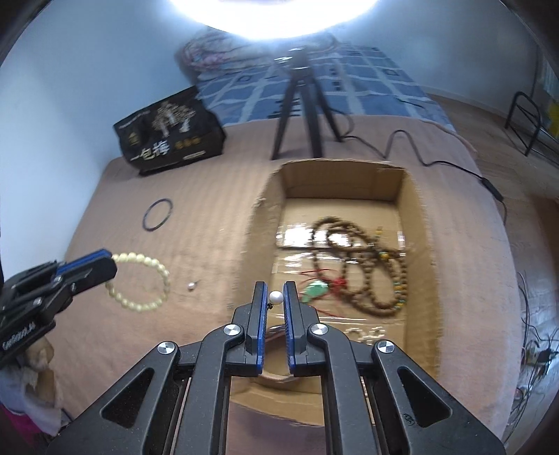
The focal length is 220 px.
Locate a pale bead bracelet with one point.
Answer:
(144, 282)

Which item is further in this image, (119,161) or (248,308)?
(119,161)

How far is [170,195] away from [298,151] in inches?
9.97

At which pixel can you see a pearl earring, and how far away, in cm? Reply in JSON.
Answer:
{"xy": [275, 298], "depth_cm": 11.9}

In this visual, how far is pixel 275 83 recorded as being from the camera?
1.996 ft

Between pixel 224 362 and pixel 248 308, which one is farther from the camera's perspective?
pixel 248 308

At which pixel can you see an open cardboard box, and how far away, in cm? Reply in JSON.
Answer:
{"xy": [413, 217], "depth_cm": 20.2}

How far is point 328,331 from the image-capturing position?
0.08 metres

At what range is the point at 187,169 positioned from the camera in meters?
0.41

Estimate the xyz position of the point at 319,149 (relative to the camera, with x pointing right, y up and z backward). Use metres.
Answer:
(0.059, 0.111, -0.271)

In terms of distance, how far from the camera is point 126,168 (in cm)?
49.9

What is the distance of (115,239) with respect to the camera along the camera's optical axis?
0.35 metres

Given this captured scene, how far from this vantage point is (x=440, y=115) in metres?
0.37

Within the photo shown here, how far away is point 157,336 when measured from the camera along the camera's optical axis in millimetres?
234

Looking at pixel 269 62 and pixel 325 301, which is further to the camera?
pixel 269 62

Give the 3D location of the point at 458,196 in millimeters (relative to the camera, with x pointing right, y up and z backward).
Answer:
(290, 57, -244)

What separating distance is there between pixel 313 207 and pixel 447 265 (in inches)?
7.75

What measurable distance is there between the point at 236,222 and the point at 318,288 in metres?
0.15

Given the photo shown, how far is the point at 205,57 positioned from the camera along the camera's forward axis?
0.72 metres

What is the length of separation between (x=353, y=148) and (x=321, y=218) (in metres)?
0.17

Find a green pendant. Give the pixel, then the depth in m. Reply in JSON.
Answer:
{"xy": [315, 289], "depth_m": 0.222}
